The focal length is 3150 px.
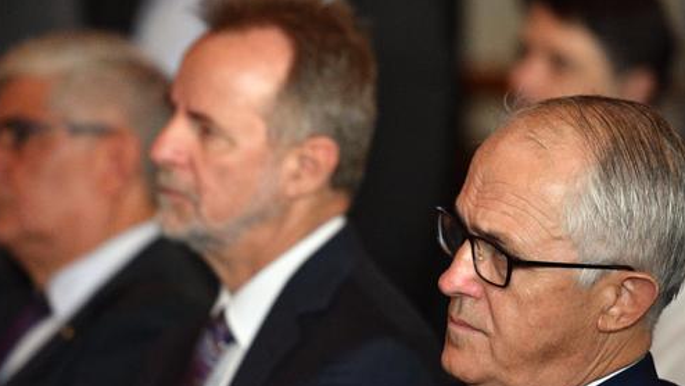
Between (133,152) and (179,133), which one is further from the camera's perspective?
(133,152)

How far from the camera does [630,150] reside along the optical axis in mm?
3630

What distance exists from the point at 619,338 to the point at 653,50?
353cm

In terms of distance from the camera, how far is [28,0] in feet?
30.3

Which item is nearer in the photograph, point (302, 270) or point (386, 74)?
point (302, 270)

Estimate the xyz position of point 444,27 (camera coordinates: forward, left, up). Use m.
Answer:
(8.56, -0.28, 0.45)

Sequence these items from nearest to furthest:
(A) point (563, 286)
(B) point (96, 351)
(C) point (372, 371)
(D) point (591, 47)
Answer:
(A) point (563, 286) < (C) point (372, 371) < (B) point (96, 351) < (D) point (591, 47)

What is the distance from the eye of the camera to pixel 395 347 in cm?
466

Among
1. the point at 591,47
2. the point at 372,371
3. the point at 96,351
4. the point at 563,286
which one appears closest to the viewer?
the point at 563,286

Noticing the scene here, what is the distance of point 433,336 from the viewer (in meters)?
4.86

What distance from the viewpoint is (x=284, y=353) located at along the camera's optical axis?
483cm

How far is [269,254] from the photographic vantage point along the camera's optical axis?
205 inches

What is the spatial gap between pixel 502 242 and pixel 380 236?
16.1 ft

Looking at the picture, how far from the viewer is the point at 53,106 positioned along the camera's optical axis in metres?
6.50

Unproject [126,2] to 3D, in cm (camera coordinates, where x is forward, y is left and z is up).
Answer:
(935, 64, 57)

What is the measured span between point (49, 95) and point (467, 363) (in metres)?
2.81

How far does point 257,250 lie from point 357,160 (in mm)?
229

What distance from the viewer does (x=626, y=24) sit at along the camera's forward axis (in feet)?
23.9

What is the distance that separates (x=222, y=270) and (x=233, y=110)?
11.8 inches

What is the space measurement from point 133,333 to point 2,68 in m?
1.11

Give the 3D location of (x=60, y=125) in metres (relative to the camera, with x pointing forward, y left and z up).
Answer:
(6.47, 0.58, 0.14)

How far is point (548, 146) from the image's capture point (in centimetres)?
369

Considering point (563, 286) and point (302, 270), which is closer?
point (563, 286)
